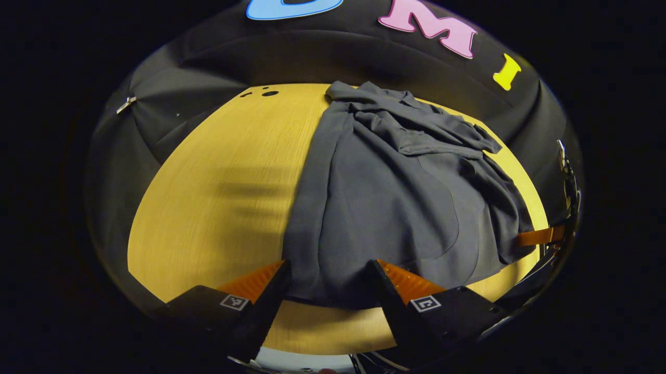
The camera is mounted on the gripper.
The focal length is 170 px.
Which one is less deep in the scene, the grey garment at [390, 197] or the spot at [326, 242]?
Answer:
the spot at [326, 242]
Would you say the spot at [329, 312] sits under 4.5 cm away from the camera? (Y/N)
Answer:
N
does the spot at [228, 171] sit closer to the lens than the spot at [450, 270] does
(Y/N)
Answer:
N
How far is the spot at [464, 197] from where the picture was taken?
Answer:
18.9 cm
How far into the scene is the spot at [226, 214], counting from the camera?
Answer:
16.4 cm
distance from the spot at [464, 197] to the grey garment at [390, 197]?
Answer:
12.7 cm
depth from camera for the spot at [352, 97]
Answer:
28.7 cm
